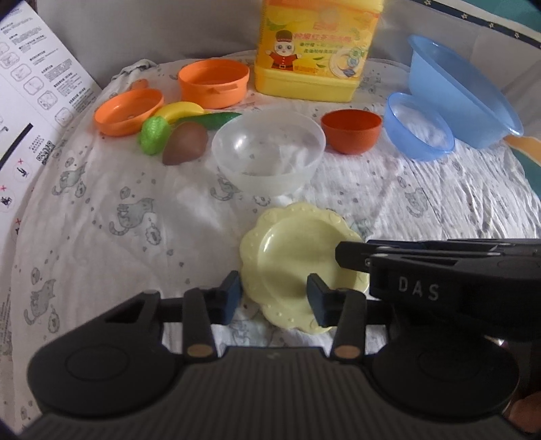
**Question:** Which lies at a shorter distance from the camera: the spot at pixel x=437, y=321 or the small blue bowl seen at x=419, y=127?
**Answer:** the spot at pixel x=437, y=321

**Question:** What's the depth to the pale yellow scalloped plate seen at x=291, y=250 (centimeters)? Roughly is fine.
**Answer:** approx. 17 cm

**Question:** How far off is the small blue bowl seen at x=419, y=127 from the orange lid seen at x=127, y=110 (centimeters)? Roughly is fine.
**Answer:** approx. 42 cm

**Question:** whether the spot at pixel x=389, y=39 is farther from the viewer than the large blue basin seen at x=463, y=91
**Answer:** yes

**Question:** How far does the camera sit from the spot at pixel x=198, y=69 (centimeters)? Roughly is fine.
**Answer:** approx. 30 cm

